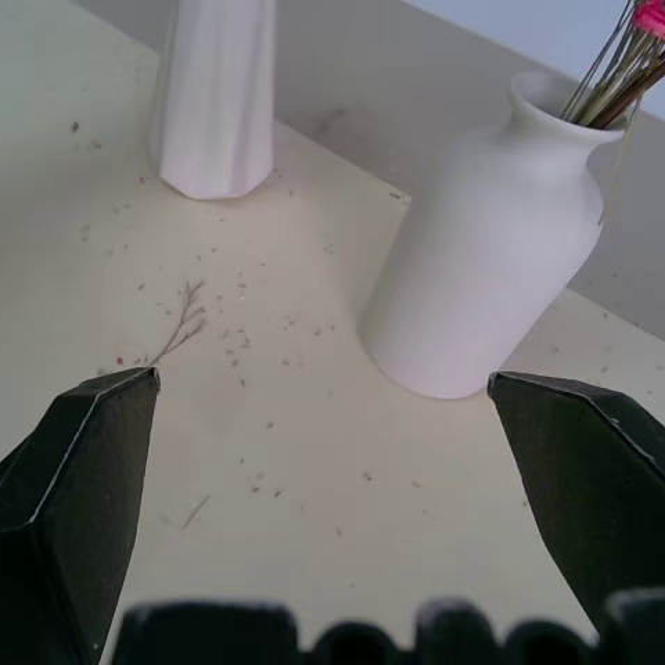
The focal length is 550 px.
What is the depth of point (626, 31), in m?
0.171
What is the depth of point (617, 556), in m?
0.070
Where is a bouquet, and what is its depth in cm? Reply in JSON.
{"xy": [660, 35], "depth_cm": 15.8}
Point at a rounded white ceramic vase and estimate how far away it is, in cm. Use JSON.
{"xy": [500, 229], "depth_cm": 20.2}
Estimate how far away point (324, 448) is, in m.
0.238
